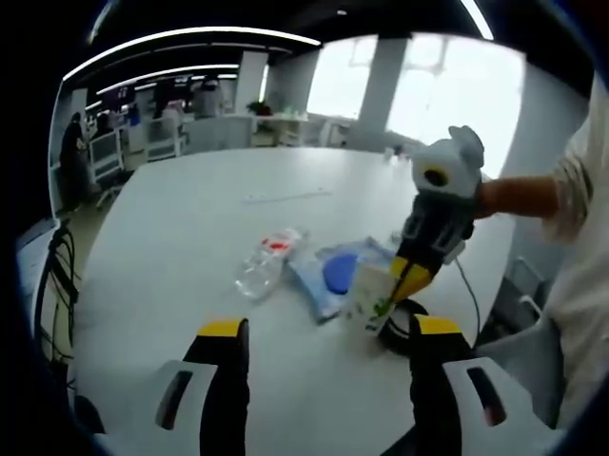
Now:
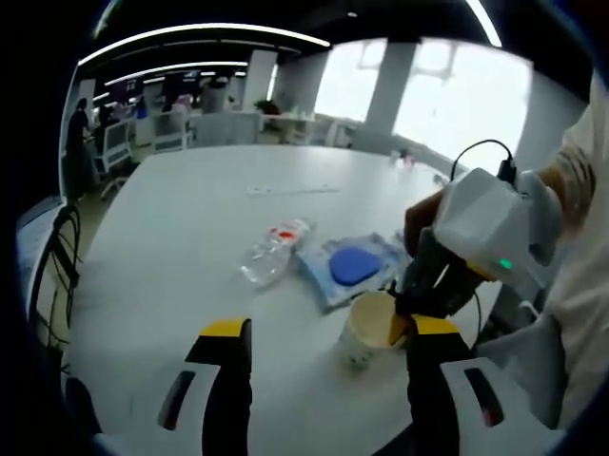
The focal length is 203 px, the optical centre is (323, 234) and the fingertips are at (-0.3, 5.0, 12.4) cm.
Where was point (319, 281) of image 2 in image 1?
[312, 291]
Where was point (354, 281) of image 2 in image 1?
[347, 289]
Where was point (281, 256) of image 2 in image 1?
[273, 268]
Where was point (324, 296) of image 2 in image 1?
[318, 307]
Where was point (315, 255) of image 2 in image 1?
[308, 264]
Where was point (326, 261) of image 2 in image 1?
[320, 270]
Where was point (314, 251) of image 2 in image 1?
[307, 260]
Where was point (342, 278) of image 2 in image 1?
[335, 287]
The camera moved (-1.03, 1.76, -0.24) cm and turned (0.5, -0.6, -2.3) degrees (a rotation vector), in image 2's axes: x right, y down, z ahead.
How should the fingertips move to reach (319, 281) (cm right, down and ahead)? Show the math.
Match in image 1: (312, 291)
Lens distortion: too large to triangulate
Depth by eye ≈ 29.8 cm
Right of the camera ≈ -0.5 cm
Down from the camera ≈ 7.1 cm
From the fingertips = (right, down, depth) - fingertips = (-0.5, 7.1, 29.8) - (-0.3, 5.0, 12.4) = (-0.2, 2.1, 17.4) cm
Would closing now pinch that exact spot? no
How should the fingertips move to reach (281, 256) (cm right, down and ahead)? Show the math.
Match in image 1: (273, 268)
Lens distortion: small
With the camera's turn undone = (273, 268) rotated by (-0.5, 0.6, 2.3) degrees = (274, 268)
Disparity in y = 268 - 256 = 12 px
Pixels from centre = 268 - 234 = 34 px
Depth = (focal length · move down - pixels from centre · move ahead) / disparity = (203 · 1.76 - 34 · (-0.24)) / 12 = (357.28 - (-8.16)) / 12 = 365.44 / 12 = 30.5 cm
Right of the camera ≈ -6.5 cm
Down from the camera ≈ 3.5 cm
From the fingertips = (right, down, depth) - fingertips = (-6.5, 3.5, 30.5) - (-0.3, 5.0, 12.4) = (-6.2, -1.5, 18.1) cm
Would closing now pinch that exact spot? no
